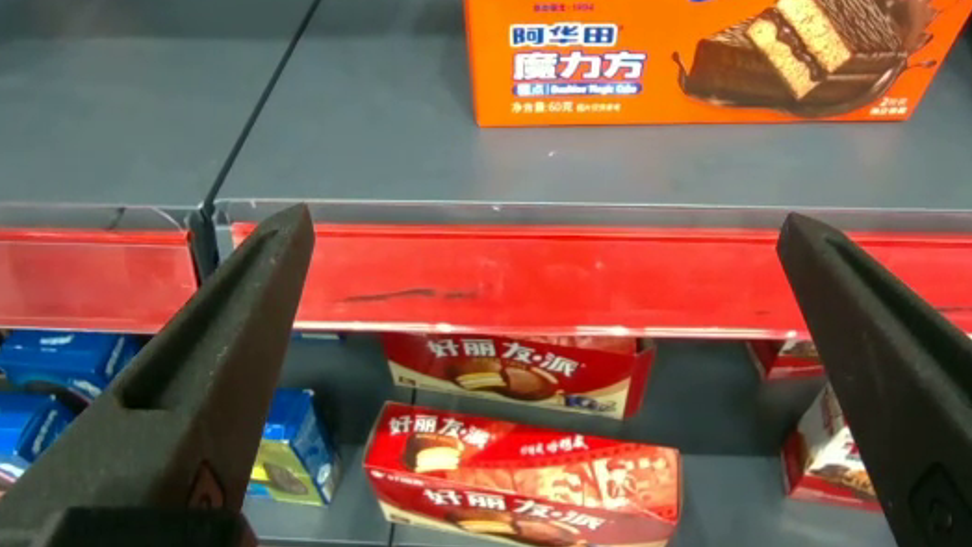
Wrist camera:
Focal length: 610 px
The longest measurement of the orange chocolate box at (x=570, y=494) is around 24.5 centimeters.
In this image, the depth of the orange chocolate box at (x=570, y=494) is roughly 46.1 centimeters.
